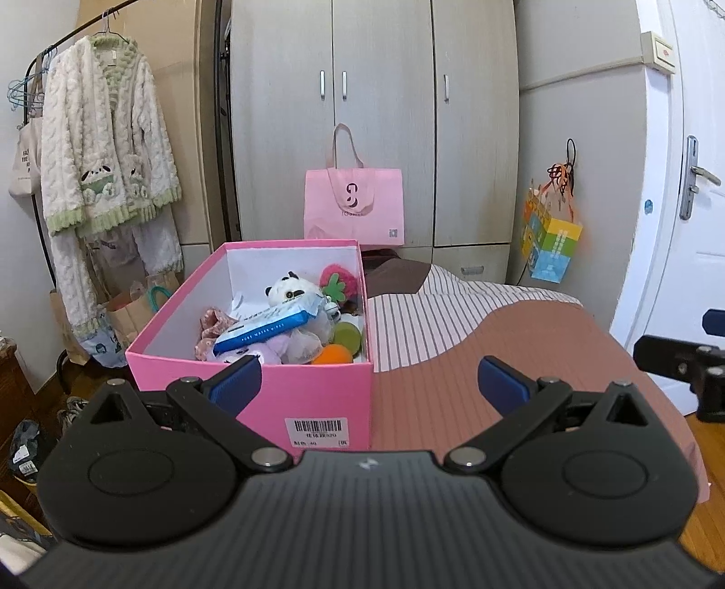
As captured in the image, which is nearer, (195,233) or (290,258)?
(290,258)

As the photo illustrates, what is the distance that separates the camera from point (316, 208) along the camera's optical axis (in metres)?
1.034

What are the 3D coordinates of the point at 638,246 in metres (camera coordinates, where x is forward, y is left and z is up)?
(0.612, -0.651, 0.079)

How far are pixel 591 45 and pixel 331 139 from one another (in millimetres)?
887

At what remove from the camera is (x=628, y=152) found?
59.0 centimetres

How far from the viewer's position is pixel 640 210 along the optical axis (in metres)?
0.579

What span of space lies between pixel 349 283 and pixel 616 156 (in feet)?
2.447

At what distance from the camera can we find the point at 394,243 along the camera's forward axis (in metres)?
1.042

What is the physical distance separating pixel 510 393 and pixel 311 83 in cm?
112.8

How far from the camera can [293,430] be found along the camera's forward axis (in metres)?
0.250

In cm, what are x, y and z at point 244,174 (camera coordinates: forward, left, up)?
(106.3, 41.4, 35.8)

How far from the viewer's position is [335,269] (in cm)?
46.8

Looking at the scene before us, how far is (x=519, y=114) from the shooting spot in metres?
1.082

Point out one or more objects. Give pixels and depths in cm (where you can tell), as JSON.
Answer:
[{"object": "pink box", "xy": [182, 326], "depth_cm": 32.5}, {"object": "bed", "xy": [520, 363]}]

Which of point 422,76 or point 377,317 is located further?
point 422,76

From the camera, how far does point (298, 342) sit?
1.129 ft

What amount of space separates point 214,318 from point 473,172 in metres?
1.063

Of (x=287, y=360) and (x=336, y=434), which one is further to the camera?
(x=287, y=360)
